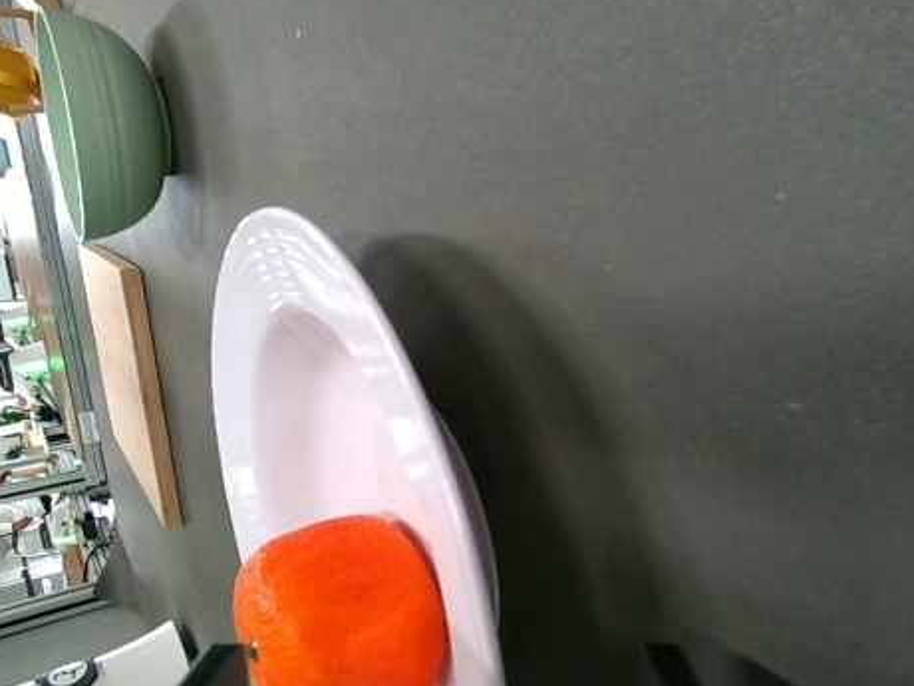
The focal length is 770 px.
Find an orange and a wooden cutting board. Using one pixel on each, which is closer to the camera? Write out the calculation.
Orange: pixel (338, 601), depth ≈ 21.9 cm
Wooden cutting board: pixel (112, 279), depth ≈ 66.9 cm
Depths: 21.9 < 66.9
Closer: orange
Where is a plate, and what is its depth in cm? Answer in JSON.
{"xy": [328, 432], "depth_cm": 27.6}
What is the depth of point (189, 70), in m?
0.394
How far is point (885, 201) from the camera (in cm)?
10.7
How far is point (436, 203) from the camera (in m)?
0.209
